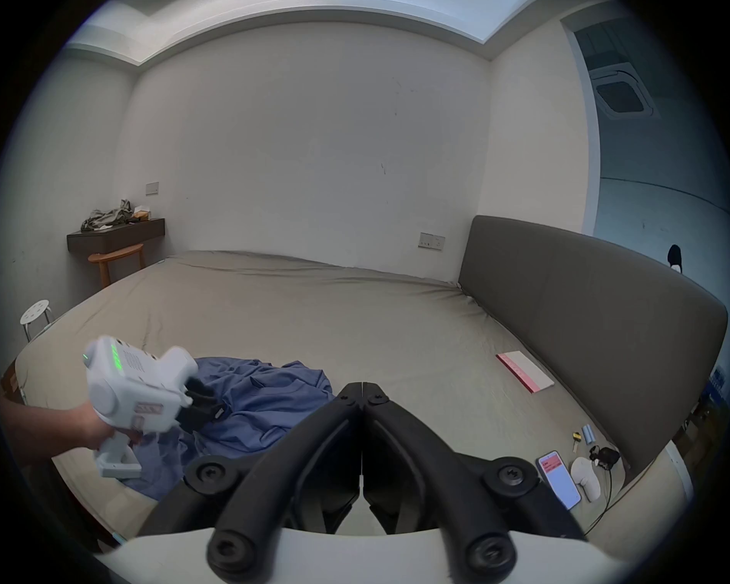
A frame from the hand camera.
What's the distance from my viewpoint to the spot at pixel (330,297)? In m, please. Tell me briefly. I'd estimate 0.927 m.
Is distance camera to the spot at pixel (371,199) smaller than 0.54 m? no
the depth at the spot at pixel (183,278)? In m, please. Tell me briefly. 0.832 m from the camera.
how far the spot at pixel (183,278) from the spot at pixel (175,287)
In m, please. Tell me briefly. That's roughly 0.113 m.
Quick one: the spot at pixel (175,287) or the spot at pixel (491,269), which is farther out from the camera? Tell me briefly. The spot at pixel (491,269) sits farther back.
In terms of depth, which comes first from the camera: the spot at pixel (535,355) or the spot at pixel (526,161)? Tell me briefly. The spot at pixel (535,355) is nearer the lens.
